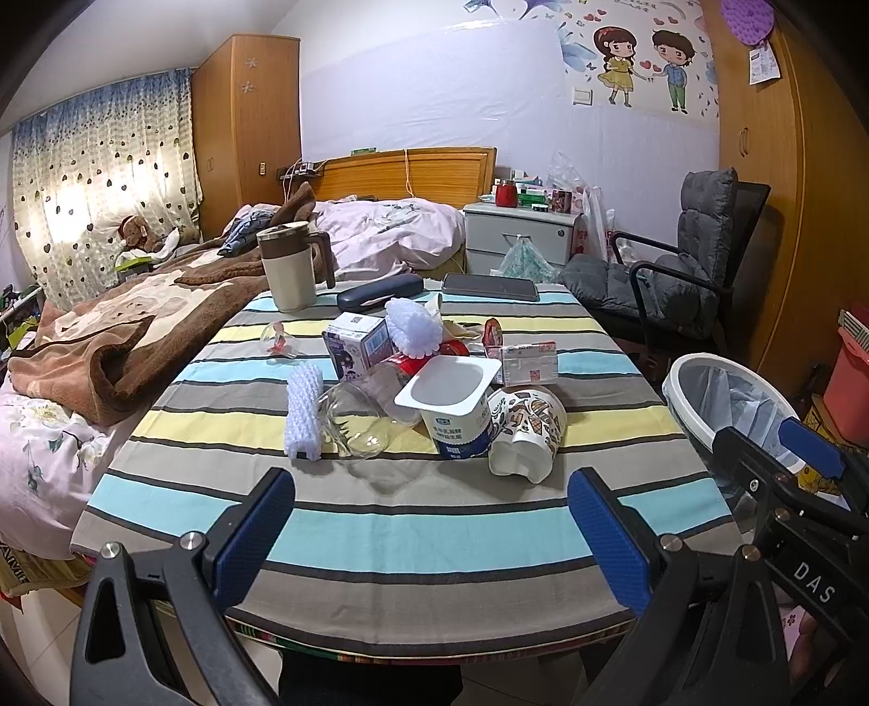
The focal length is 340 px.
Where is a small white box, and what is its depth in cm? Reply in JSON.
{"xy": [530, 363], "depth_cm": 27.0}
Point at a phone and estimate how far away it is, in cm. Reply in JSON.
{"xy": [490, 287], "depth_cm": 54.4}
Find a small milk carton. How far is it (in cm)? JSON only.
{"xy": [356, 342], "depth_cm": 27.4}
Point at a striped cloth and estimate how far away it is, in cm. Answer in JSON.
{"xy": [413, 527], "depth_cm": 20.1}
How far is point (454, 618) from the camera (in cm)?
14.8
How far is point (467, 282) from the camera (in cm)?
55.7
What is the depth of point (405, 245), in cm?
101.5
